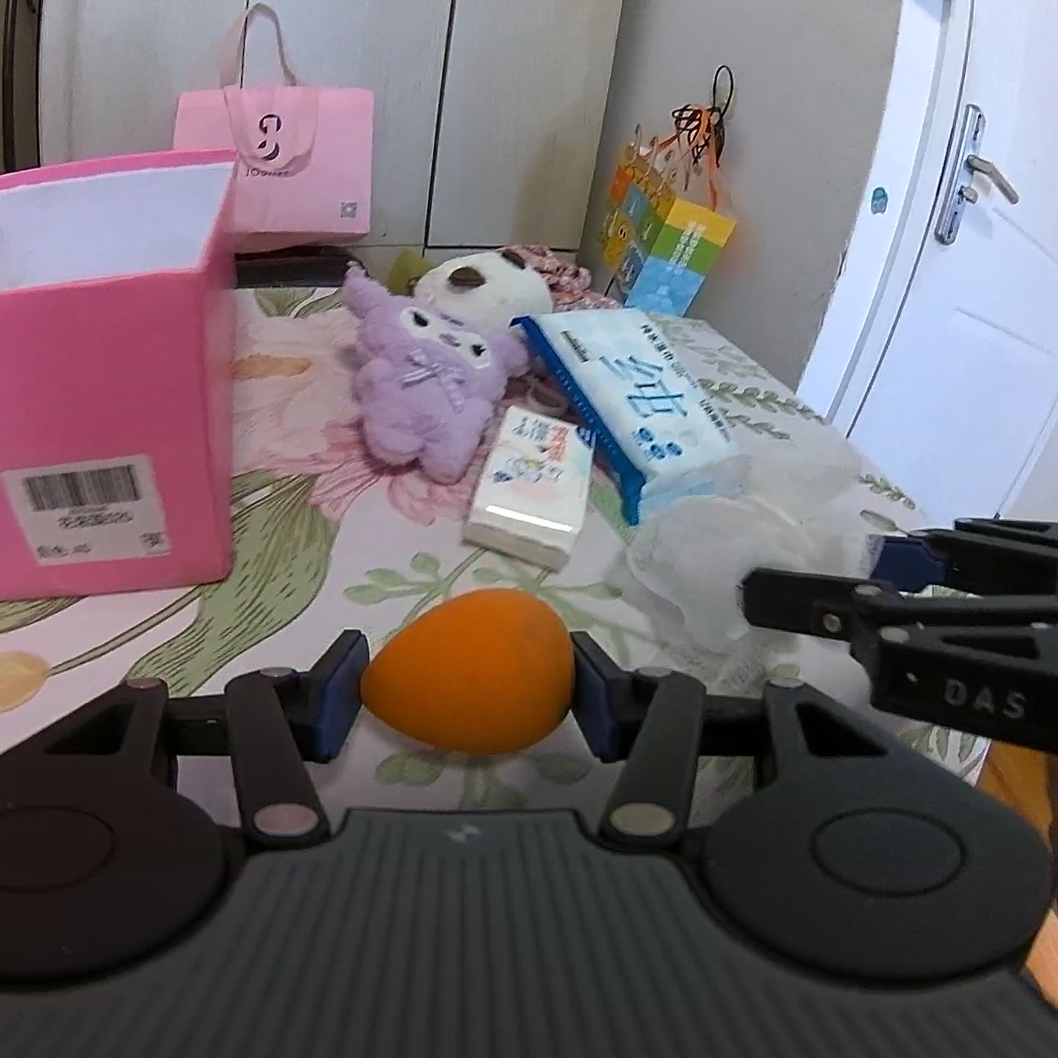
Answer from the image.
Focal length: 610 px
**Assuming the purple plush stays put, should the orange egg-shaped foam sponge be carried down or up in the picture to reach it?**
up

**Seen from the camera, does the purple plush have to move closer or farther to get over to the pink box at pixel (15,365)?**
closer

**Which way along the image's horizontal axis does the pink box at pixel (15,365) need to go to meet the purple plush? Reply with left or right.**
right

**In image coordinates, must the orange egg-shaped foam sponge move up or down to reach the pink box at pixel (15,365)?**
up

